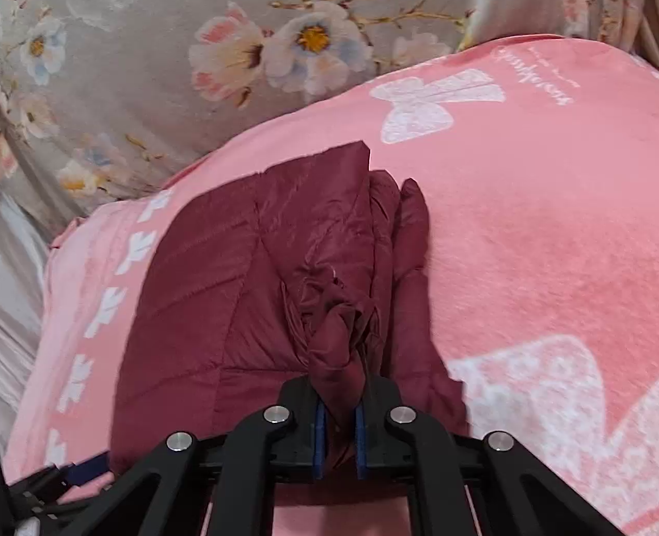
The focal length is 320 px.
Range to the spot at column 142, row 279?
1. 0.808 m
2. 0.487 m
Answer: 2
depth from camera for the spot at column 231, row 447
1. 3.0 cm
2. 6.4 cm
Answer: 2
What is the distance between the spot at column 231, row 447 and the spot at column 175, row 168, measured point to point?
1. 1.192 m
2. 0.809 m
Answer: 2
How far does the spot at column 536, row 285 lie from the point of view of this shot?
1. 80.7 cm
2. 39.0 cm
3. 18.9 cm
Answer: 3
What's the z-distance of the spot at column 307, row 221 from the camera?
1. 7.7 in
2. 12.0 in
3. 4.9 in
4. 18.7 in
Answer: 1
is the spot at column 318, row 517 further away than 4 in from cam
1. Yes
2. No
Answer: 1
